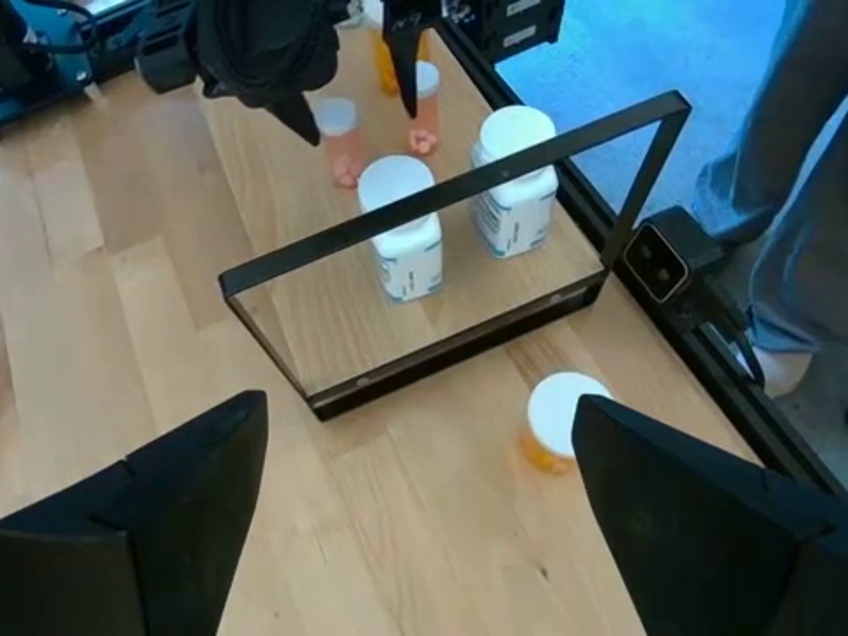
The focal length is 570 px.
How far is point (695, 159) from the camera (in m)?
1.39
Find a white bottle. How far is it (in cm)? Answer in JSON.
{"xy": [398, 175], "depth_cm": 29.6}
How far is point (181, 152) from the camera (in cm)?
50.2
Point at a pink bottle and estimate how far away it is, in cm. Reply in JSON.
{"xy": [336, 112], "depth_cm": 35.2}
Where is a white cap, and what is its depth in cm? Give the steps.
Location: (552, 407)
Endpoints: (540, 443), (583, 374)
Size in pixels = sqrt((583 - 540)^2 + (443 - 374)^2) = 81 px
Actual size ≈ 4.4 cm
Distance = focal length * actual size / size in pixels = 570 * 4.4 / 81 = 31.0 cm
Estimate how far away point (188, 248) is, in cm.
45.5
